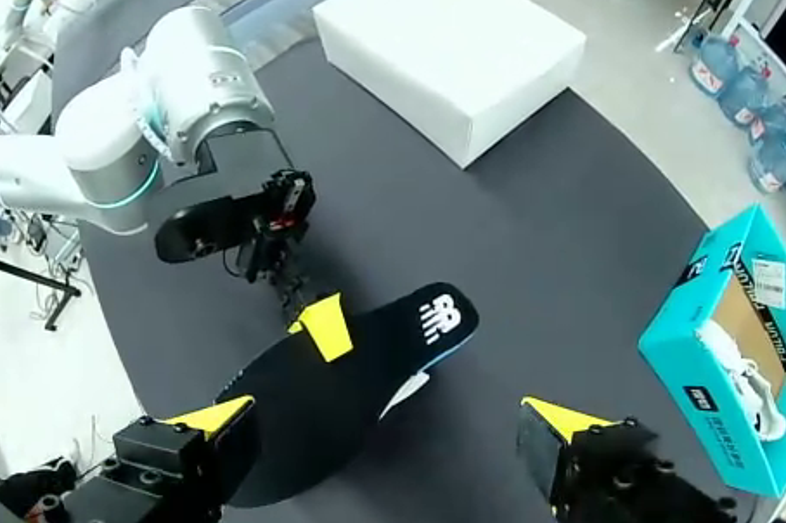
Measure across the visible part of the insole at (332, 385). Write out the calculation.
True size ~ 8.1 cm
Opposite edges: (285, 338), (373, 426)
Apparent size = sqrt((373 - 285)**2 + (426 - 338)**2) = 124 px
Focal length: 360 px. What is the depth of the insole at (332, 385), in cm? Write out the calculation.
Depth = focal length * true size / apparent size = 360 * 8.1 / 124 = 23.5 cm
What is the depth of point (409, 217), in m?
0.543
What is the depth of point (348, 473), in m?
0.455
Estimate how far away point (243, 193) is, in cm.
22.0
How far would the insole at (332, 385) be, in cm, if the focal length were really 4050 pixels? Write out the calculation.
Depth = focal length * true size / apparent size = 4050 * 8.1 / 124 = 264.6 cm
